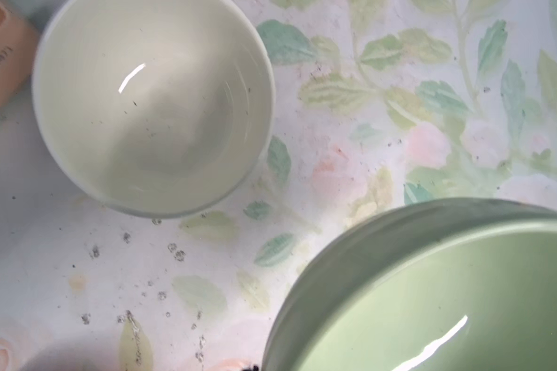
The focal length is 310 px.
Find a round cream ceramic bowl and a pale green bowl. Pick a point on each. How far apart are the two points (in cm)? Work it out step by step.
Round cream ceramic bowl: at (154, 85), depth ≈ 19.7 cm
Pale green bowl: at (482, 324), depth ≈ 11.5 cm
Difference across the image ≈ 18.4 cm
Depth difference = 19.7 - 11.5 = 8.2 cm
Straight-line distance = sqrt(difference across the image^2 + depth difference^2) = sqrt(18.4^2 + 8.2^2) = 20.1 cm
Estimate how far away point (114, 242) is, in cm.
23.1
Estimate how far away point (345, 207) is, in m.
0.247
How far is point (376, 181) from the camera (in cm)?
24.9
